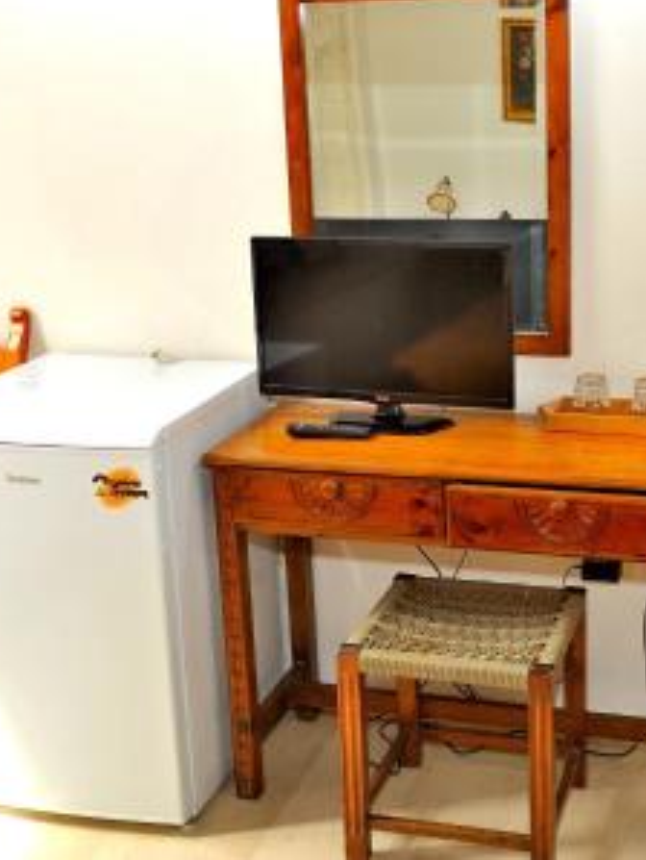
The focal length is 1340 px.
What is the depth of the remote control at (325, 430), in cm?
292.4
